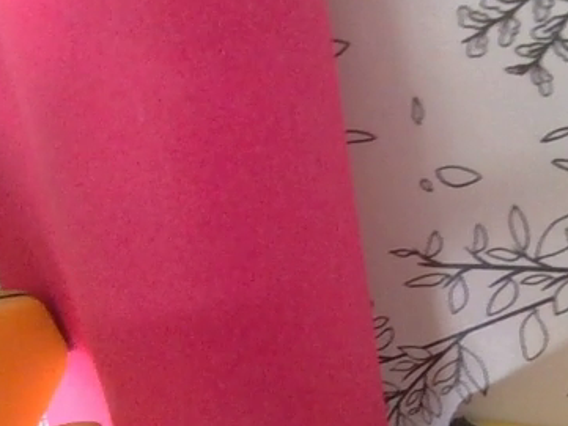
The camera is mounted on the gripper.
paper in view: yes
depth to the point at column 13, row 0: 7 cm
